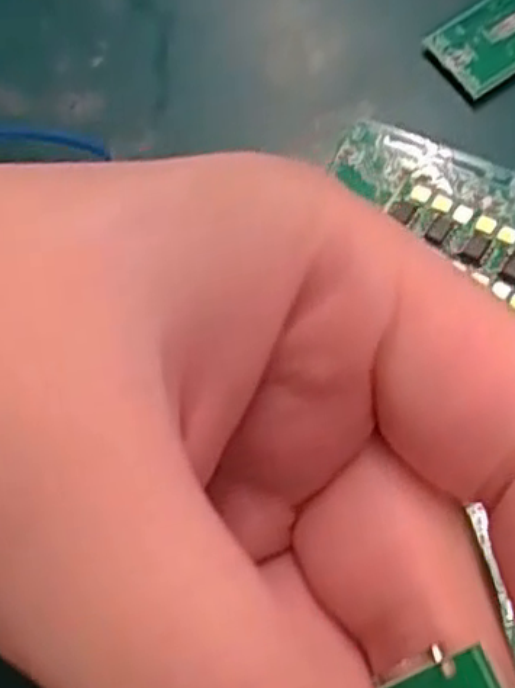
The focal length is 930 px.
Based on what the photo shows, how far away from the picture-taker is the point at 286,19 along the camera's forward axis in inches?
8.51

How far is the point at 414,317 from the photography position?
0.319 ft

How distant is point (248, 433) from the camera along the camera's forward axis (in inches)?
4.02

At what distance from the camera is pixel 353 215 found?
0.10 meters

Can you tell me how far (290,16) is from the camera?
0.21 meters

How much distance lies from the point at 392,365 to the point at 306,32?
0.430ft

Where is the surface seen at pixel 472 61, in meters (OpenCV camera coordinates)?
(0.042, -0.054, 0.193)

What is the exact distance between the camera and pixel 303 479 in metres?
0.11

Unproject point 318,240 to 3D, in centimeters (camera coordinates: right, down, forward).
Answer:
(0.6, -1.0, 9.8)

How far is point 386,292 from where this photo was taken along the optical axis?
0.10 meters

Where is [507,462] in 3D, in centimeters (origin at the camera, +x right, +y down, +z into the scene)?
(2.6, 1.2, 9.5)

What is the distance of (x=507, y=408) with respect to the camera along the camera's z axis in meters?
0.10

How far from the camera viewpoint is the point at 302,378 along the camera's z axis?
98 millimetres

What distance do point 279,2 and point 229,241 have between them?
0.14 metres
